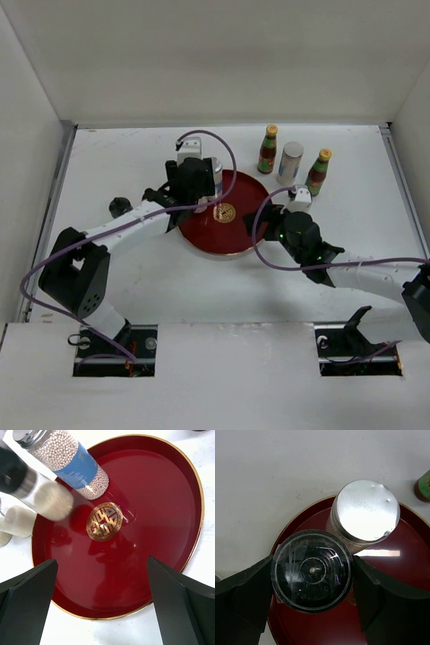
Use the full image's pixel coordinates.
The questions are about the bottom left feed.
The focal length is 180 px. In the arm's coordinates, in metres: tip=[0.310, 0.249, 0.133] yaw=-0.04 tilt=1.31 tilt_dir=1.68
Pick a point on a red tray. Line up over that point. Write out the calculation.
Red tray: pixel (160, 492)
Where the gripper would land: (144, 579)
Offset right in the picture: about 0.038 m
Offset up in the picture: about 0.122 m
Picture right, in the arm's axes = (cos(yaw), sin(yaw)) = (cos(-0.04), sin(-0.04)) = (0.999, -0.040)
Picture up, in the arm's axes = (-sin(yaw), cos(yaw)) = (0.040, 0.999)
Move = offset right * picture right + offset up * picture up = 0.038 * (0.999, -0.040) + 0.122 * (0.040, 0.999) = (0.043, 0.120) m
Target = tip + move = (0.310, 0.249) + (0.043, 0.120) = (0.353, 0.369) m
Distance to move = sqrt(0.043^2 + 0.120^2) = 0.127 m
Lined up before the move (within 0.02 m)? 0.127 >= 0.02, so no
